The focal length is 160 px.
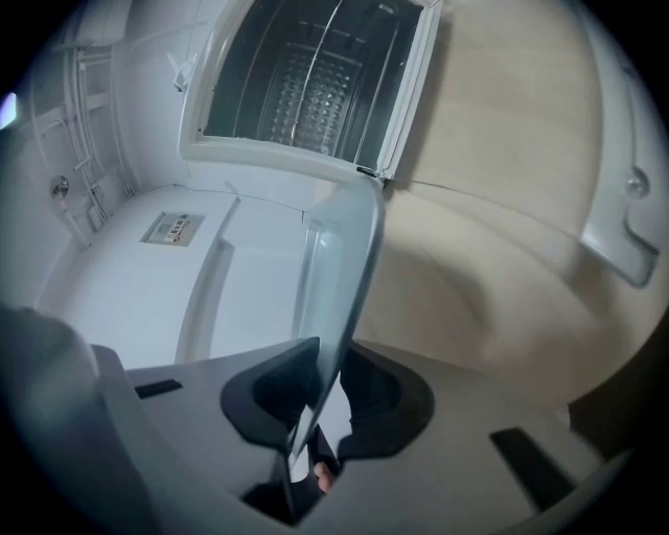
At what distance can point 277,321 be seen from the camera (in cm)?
111.2

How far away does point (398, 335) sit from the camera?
0.17 m

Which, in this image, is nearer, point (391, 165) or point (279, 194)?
point (391, 165)

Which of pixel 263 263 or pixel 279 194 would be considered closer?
pixel 263 263

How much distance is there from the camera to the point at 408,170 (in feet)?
0.56

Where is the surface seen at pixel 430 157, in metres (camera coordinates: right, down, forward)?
(0.108, -0.118, 0.139)

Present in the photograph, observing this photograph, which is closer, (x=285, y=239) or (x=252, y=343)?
(x=252, y=343)

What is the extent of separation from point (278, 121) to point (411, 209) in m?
0.37

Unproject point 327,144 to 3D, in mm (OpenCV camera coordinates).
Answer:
(-12, -290, 332)

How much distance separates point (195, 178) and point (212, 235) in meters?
0.91

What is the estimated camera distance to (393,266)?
19.1cm

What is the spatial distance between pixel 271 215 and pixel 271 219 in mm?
64

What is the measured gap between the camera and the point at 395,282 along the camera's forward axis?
18.5 cm

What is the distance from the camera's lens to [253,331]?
39.63 inches

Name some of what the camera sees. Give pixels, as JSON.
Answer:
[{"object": "wire rack", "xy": [313, 90]}]

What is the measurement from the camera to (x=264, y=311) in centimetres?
112.2

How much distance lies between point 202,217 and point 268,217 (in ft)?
2.23

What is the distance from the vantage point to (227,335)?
92.2 centimetres
